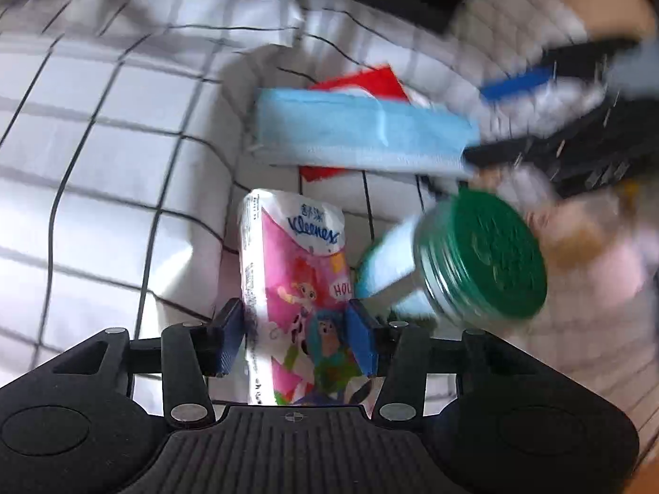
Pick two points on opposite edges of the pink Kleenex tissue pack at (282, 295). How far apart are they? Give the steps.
Physical span: about 4.6 cm
Edges: (241, 298), (351, 292)
Apparent span = sqrt((351 - 241)^2 + (298 - 292)^2) = 110 px
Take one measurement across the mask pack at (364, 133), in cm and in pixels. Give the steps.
Physical span: about 5.0 cm
Edges: (362, 170), (368, 96)
Apparent span = sqrt((368 - 362)^2 + (170 - 96)^2) = 74 px
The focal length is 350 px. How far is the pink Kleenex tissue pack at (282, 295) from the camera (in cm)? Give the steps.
Depth = focal length * physical span / apparent span = 350 * 4.6 / 110 = 14.6 cm
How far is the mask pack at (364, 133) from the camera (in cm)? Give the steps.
Depth = focal length * physical span / apparent span = 350 * 5.0 / 74 = 23.6 cm
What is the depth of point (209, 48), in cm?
22.4
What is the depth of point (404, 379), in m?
0.070
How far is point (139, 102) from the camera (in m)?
0.170
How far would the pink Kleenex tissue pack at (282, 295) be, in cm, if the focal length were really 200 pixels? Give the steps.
Depth = focal length * physical span / apparent span = 200 * 4.6 / 110 = 8.4 cm
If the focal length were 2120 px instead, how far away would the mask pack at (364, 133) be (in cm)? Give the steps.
Depth = focal length * physical span / apparent span = 2120 * 5.0 / 74 = 143.2 cm
